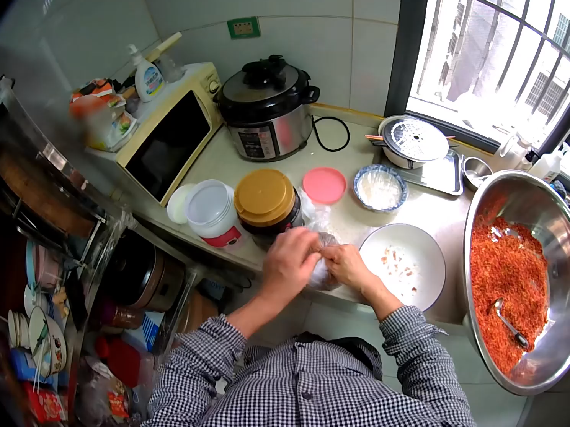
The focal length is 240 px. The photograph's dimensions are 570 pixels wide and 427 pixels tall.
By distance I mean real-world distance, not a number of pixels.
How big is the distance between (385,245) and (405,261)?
6.6cm

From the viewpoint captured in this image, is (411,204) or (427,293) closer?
(427,293)

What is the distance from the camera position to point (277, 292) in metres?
0.341

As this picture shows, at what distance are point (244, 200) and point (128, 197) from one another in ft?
1.985

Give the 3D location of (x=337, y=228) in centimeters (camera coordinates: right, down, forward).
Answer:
(13.3, 4.0, 59.2)

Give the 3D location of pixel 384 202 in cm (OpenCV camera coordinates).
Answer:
(25.2, -2.8, 56.0)

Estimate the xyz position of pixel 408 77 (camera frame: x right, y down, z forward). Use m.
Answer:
(0.354, -0.401, 0.536)

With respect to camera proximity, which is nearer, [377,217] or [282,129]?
[377,217]

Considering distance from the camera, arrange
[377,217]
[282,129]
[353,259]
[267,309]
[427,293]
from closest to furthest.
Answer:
[267,309] < [353,259] < [427,293] < [377,217] < [282,129]

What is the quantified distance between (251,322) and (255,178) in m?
0.274

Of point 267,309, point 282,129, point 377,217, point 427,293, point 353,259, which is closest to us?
point 267,309

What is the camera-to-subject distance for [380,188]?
589mm

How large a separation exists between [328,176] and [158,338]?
888mm

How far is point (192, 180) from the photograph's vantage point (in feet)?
2.488

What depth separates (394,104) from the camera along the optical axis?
2.088ft

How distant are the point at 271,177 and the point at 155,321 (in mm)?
802

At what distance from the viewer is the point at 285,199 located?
1.492ft

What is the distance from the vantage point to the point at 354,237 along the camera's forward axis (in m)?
0.574

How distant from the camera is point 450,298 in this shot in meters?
0.494

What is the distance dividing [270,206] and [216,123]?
504 millimetres

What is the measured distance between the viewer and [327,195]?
63.8 centimetres

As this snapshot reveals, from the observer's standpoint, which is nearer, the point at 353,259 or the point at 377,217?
the point at 353,259

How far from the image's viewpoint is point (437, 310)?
46.0 cm
